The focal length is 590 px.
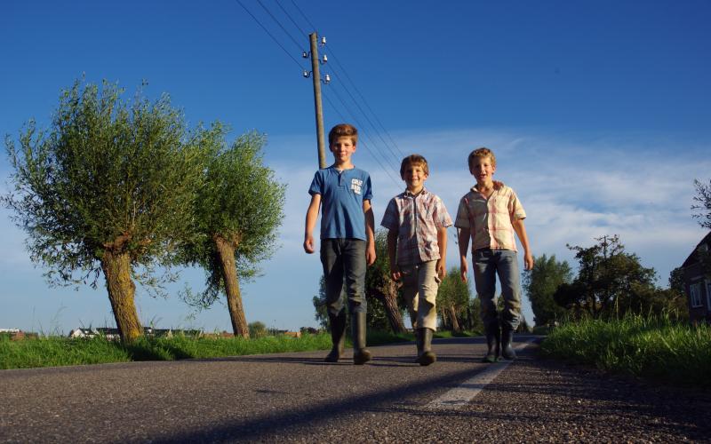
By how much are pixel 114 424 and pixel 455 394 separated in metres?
1.78

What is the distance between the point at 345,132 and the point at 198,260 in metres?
17.1

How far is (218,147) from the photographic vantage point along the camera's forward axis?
21.4m

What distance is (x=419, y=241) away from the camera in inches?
239

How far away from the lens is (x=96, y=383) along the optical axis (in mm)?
4324

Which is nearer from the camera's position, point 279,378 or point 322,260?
point 279,378

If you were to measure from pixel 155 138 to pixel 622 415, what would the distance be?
15.7m

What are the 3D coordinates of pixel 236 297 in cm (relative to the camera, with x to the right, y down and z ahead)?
(-417, 267, 2067)

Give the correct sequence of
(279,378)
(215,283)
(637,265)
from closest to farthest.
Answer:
1. (279,378)
2. (215,283)
3. (637,265)

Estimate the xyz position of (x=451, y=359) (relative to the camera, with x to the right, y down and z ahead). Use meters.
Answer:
(1.08, 1.55, 6.62)

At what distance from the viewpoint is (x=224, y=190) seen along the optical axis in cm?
2083

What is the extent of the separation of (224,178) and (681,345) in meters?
18.2

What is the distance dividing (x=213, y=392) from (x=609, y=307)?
661 cm

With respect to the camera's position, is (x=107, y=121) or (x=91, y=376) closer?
(x=91, y=376)

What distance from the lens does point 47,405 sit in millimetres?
3262

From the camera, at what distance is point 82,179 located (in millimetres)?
15492

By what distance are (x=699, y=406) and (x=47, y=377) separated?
463cm

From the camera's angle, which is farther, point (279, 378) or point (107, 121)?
point (107, 121)

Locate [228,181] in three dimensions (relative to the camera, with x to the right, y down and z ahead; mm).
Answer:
(-4544, -1451, 21109)

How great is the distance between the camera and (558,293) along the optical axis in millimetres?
58125

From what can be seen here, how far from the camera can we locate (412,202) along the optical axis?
6.26m

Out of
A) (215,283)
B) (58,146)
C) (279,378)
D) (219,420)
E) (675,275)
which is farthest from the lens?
(675,275)

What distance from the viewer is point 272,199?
2197 centimetres
